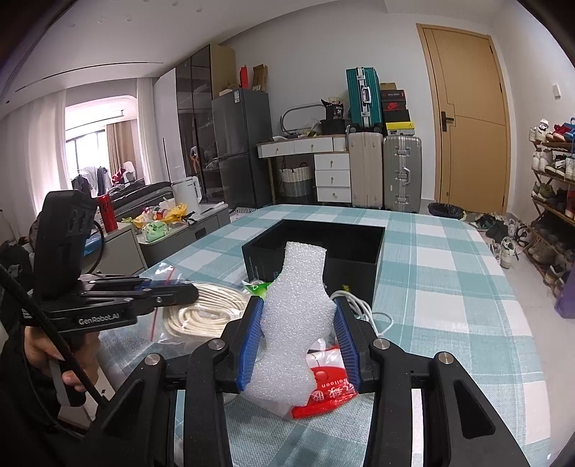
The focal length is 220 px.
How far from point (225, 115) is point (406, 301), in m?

2.68

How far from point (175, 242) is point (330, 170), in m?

1.54

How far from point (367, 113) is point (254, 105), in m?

1.32

